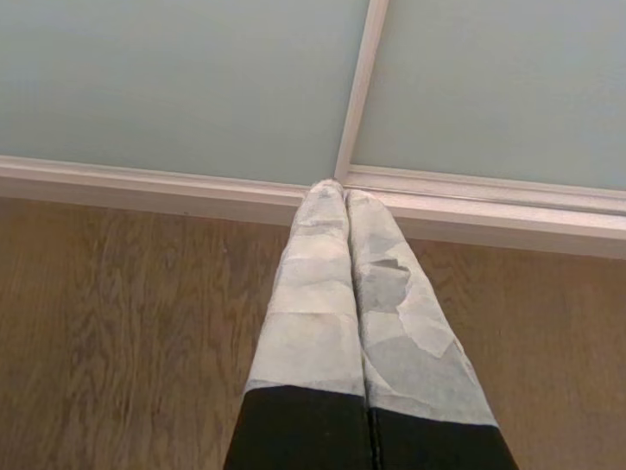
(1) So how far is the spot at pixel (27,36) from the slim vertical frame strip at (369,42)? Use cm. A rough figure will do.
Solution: about 33 cm
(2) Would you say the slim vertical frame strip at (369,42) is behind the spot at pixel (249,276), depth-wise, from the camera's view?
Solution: no
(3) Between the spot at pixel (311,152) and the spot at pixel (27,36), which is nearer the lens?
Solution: the spot at pixel (27,36)
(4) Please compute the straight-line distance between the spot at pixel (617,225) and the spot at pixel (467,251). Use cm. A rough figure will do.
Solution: about 20 cm
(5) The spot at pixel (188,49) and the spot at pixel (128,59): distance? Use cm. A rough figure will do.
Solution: about 7 cm
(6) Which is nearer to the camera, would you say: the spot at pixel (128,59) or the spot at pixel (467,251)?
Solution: the spot at pixel (128,59)
